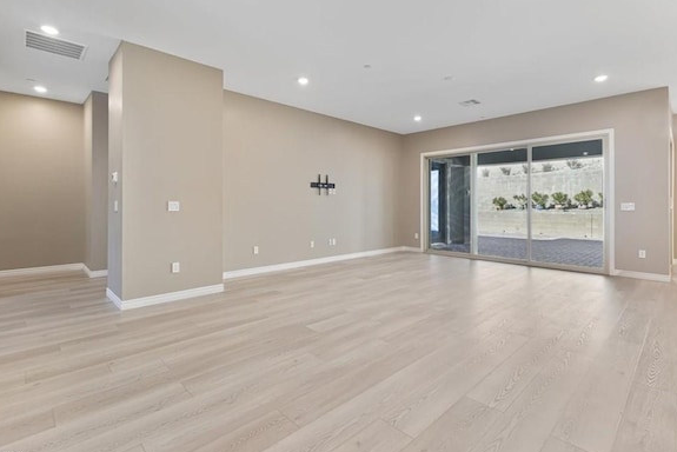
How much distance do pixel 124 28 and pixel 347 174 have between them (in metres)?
4.76

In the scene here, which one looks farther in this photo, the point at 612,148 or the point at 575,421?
the point at 612,148

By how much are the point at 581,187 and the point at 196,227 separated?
6.61 metres

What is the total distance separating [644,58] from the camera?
4144mm

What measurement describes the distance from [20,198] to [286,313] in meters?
5.31

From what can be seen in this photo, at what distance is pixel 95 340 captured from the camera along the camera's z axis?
287 cm

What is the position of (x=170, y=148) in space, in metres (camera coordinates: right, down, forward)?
(-2.08, -0.95, 4.03)

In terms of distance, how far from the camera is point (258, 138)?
577 centimetres

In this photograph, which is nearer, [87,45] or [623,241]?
[87,45]

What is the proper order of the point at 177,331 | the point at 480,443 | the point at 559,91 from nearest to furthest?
the point at 480,443, the point at 177,331, the point at 559,91

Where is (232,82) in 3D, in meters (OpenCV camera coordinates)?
(-1.64, -2.21, 5.04)

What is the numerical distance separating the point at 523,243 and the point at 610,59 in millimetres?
3682

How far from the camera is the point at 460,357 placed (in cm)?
258

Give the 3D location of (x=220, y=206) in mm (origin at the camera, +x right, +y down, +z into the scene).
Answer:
(-1621, -270, 4515)

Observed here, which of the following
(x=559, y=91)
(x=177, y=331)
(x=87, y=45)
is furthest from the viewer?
(x=559, y=91)

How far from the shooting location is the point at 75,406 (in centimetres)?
193

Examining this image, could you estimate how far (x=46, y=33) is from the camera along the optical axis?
3.52 metres

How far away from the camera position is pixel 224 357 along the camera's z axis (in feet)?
8.43

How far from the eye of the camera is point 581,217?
620 cm

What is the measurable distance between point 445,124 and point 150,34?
602 centimetres

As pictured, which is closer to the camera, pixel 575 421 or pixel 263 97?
pixel 575 421

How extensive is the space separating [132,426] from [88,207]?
5.17 meters

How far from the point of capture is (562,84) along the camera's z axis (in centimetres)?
502
